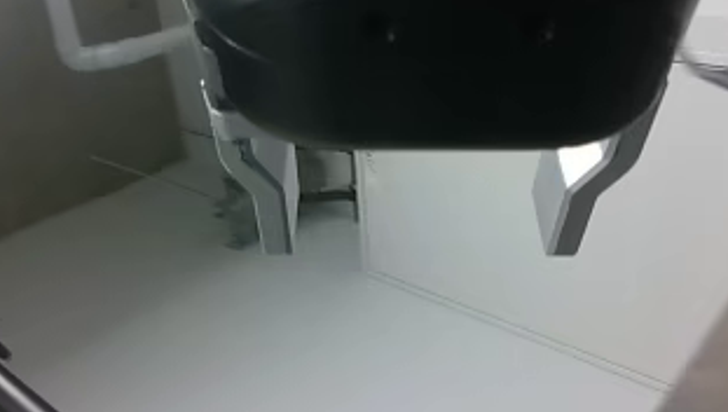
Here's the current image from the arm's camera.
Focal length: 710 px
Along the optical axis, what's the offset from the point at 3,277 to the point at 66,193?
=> 0.37 m
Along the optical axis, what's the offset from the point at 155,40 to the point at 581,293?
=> -0.32 m
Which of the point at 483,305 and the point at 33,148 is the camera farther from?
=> the point at 33,148
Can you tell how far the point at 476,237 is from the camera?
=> 1.66 m
